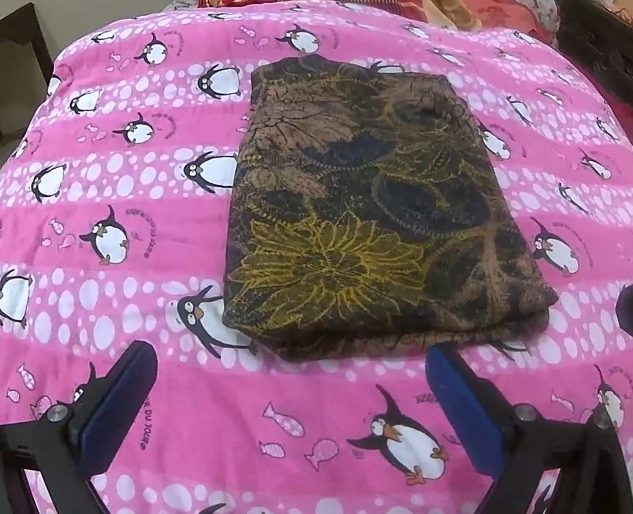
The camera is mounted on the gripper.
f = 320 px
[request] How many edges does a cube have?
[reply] Twelve edges
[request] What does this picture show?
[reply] A folded dark cloth with a yellow and brown floral pattern lies on a pink sheet printed with penguins, with two gripper fingers reaching in from the bottom.
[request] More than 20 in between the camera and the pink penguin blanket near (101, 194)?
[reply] no
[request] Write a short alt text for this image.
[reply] Gripper facing a folded floral cloth on a pink penguin-print sheet.
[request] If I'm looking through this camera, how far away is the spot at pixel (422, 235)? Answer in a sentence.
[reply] From the viewpoint of this photo, the spot at pixel (422, 235) is 7.5 in away.
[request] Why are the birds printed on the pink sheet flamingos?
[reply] They aren't flamingos; the birds printed on it are penguins.
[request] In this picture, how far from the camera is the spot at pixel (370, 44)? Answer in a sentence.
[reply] From the lens, the spot at pixel (370, 44) is about 12.6 in away.
